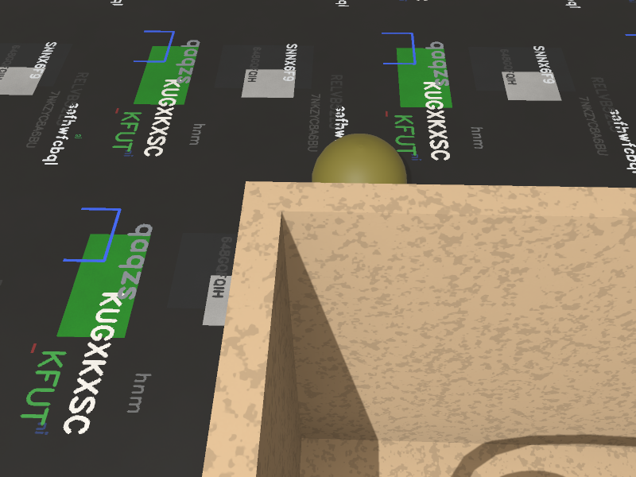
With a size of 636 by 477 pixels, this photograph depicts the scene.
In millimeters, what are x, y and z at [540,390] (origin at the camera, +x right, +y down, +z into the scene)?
(92, 63, 266)

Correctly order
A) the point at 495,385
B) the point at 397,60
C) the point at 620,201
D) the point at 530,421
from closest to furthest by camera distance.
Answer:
the point at 620,201, the point at 495,385, the point at 530,421, the point at 397,60

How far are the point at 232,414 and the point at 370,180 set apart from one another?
230 mm

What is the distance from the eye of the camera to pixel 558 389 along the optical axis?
10.42 inches

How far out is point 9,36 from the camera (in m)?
0.537

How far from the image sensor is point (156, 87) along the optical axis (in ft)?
1.615

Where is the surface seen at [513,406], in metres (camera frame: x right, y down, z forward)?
(0.084, 0.072, 0.278)

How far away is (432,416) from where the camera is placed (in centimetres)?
28.9

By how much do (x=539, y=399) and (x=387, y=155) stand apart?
6.23 inches

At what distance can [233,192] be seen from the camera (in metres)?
0.422

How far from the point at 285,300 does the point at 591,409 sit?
0.512 feet

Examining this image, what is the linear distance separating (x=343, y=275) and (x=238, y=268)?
0.047 meters

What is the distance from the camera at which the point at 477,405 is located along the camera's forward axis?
10.99 inches

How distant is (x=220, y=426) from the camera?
14.5 cm

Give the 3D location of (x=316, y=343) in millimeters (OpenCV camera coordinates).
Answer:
(0, 39, 242)

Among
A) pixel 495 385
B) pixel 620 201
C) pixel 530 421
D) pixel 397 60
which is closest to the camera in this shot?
pixel 620 201

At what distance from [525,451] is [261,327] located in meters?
0.203

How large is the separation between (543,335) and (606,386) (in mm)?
52

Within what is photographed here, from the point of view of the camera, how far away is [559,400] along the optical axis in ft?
0.893

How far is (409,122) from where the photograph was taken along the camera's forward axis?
0.463 meters

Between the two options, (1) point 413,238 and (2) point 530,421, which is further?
(2) point 530,421

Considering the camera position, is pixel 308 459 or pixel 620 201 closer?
pixel 620 201

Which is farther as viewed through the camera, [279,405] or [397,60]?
[397,60]
